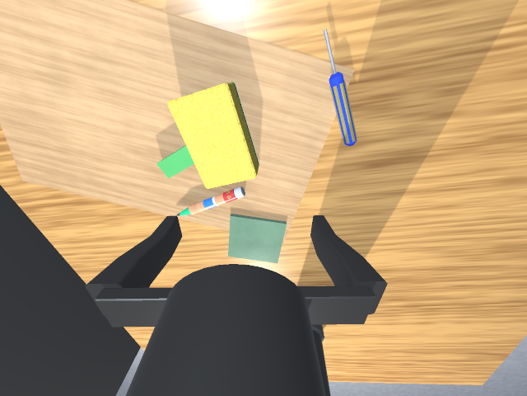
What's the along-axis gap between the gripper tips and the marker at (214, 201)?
13.2 cm
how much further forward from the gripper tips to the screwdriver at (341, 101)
11.8 cm
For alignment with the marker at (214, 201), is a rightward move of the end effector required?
no
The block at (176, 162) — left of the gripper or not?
yes
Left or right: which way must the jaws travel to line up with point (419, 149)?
right
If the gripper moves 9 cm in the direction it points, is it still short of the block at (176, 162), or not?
yes
